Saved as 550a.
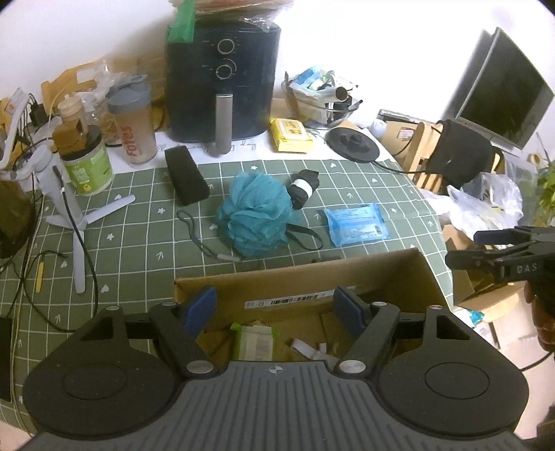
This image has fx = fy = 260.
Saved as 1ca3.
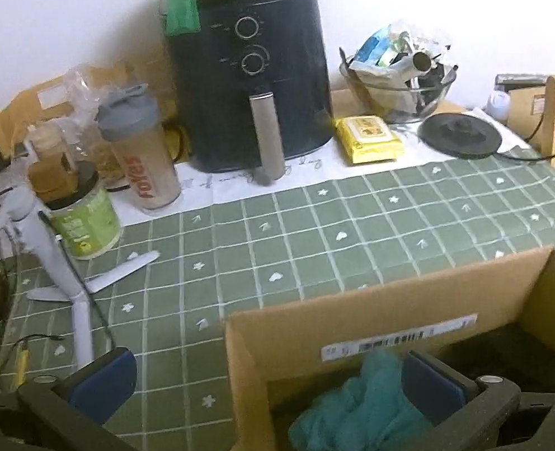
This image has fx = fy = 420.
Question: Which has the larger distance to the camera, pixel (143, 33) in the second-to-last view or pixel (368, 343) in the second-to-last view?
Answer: pixel (143, 33) in the second-to-last view

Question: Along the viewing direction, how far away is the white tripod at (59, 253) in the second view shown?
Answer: 44.2cm

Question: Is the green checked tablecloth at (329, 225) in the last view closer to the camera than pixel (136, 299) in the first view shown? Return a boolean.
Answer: false

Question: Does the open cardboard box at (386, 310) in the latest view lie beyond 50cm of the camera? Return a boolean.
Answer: false

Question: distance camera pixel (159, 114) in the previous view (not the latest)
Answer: 62.8cm

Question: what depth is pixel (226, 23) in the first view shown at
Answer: 35.2cm

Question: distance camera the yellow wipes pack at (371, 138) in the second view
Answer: 66.3cm

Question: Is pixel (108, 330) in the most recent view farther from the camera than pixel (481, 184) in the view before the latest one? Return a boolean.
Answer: false

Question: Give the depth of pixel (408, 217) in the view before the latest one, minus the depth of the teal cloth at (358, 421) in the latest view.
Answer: 29.5cm

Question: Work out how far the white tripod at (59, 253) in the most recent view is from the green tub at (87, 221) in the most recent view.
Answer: 11.4cm

